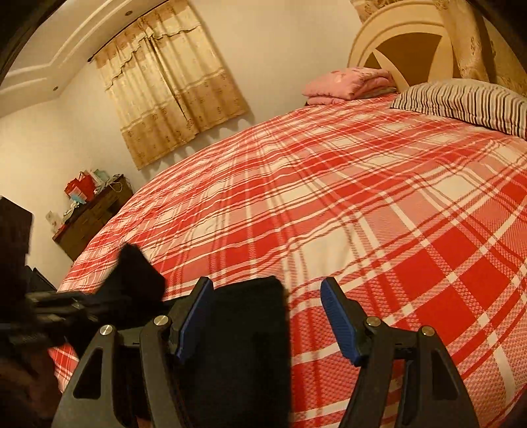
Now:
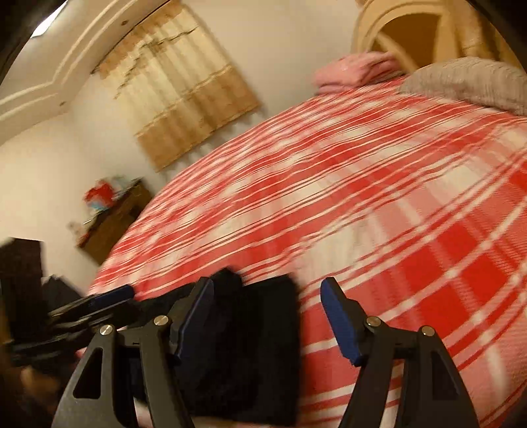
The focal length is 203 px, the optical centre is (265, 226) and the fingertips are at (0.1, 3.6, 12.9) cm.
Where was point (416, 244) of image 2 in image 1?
[412, 249]
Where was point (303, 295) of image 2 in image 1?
[293, 298]
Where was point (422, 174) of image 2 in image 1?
[414, 182]
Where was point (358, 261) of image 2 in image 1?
[351, 264]
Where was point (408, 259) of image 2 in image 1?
[404, 263]
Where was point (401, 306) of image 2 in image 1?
[399, 310]
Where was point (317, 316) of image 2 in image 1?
[308, 321]
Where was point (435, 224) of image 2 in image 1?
[431, 229]
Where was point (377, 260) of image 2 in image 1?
[372, 263]
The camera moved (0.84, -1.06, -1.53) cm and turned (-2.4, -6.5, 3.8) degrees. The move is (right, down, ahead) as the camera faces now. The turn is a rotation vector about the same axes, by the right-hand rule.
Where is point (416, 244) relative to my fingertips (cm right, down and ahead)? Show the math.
Match in image 1: (412, 249)
Lens distortion: noticeable, but triangulation still works here
Without the rotation = (412, 249) rotated by (2.4, 6.5, -3.8) degrees = (451, 231)
Shift in x = 451 - 416 = 35 px
Pixels from centre = 451 - 265 = 186 px
Depth = (focal length * move right - pixels from centre * move ahead) / shift = (203 * 0.84 - 186 * (-1.53)) / 35 = (170.52 - (-284.58)) / 35 = 455.1 / 35 = 13.0 cm
Right of the camera ~ 12.2 cm
Down from the camera ~ 1.5 cm
Offset = (right, down, depth) - fingertips = (12.2, 1.5, 13.0) - (0.1, 3.6, 12.9) = (12.1, -2.1, 0.1) cm
Between the fingers? no
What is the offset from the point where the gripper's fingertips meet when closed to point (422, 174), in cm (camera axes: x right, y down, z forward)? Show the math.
Match in image 1: (414, 182)
Lens distortion: too large to triangulate
Depth ~ 17.6 cm
Right of the camera ~ 18.1 cm
Down from the camera ~ -6.0 cm
Offset = (right, down, depth) - fingertips = (18.1, -6.0, 17.6) - (0.1, 3.6, 12.9) = (18.0, -9.6, 4.7) cm
Between the fingers? no
